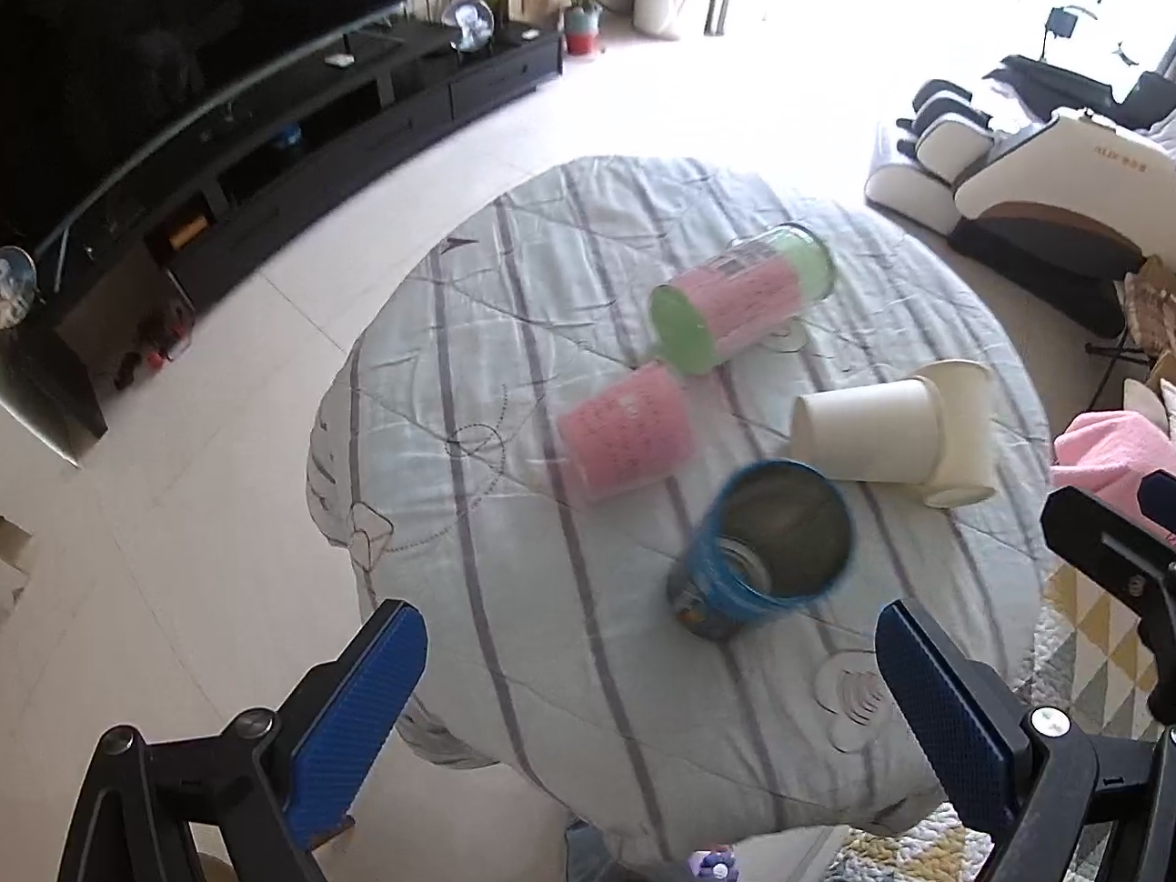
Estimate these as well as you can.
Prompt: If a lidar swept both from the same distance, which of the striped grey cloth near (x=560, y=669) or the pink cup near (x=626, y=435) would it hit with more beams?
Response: the striped grey cloth

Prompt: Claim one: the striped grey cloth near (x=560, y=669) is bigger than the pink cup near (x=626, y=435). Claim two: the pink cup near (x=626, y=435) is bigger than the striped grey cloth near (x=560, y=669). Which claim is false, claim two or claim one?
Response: claim two

